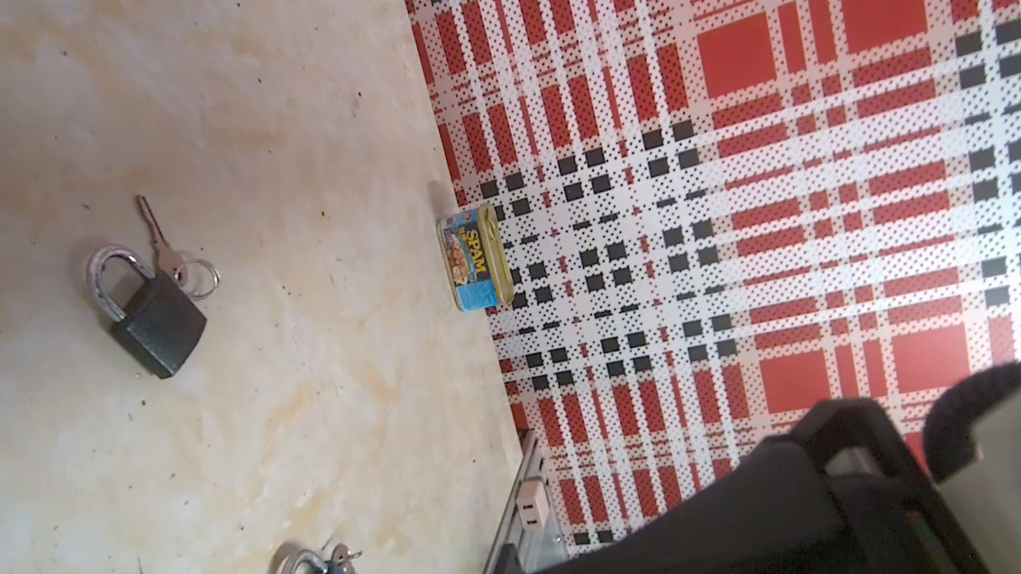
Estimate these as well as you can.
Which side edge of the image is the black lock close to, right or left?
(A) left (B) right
(A)
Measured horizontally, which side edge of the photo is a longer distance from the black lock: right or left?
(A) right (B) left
(A)
